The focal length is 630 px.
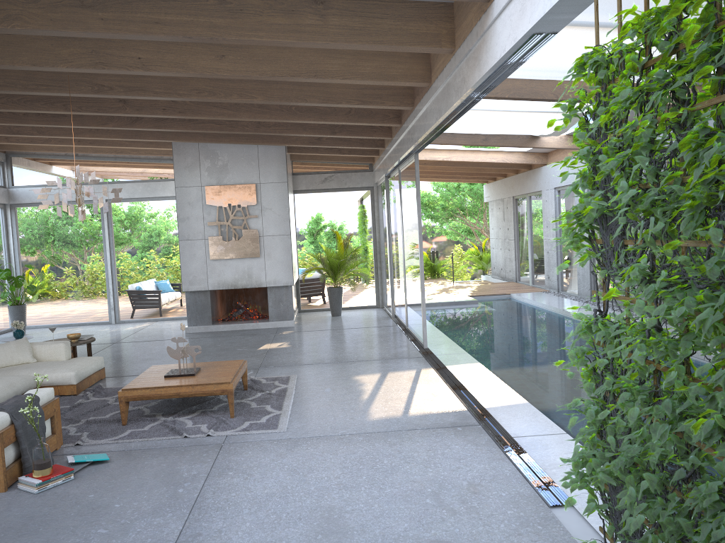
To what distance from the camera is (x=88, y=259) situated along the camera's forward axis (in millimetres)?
13499

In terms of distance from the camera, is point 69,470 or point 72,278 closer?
point 69,470

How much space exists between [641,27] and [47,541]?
3.92 metres

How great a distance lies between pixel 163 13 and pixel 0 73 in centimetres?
338

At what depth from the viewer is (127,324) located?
13.3m

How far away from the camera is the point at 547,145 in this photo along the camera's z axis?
12625mm

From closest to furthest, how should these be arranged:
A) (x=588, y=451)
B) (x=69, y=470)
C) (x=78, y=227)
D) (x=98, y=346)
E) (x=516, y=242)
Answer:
1. (x=588, y=451)
2. (x=69, y=470)
3. (x=98, y=346)
4. (x=78, y=227)
5. (x=516, y=242)

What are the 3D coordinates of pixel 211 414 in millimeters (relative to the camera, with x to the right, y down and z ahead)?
(-1438, 1364, 5973)

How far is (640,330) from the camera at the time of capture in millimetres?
2270

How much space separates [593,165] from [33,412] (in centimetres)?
439

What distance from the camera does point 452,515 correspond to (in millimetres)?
3647

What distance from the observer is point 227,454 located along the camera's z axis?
16.1ft

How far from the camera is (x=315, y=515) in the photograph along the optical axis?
3752mm

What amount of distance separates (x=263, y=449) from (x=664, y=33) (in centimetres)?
408

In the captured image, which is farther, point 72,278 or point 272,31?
point 72,278

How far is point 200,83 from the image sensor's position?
24.1 feet

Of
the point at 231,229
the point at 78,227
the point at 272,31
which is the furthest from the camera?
the point at 78,227

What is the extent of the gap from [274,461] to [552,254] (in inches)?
462

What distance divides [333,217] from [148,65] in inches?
307

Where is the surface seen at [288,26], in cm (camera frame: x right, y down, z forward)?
(-60, -198, 506)

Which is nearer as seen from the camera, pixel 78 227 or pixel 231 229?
pixel 231 229

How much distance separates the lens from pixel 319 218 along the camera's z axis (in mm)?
13762

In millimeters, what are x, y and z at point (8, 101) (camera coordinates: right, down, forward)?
(-4701, -2259, 8330)
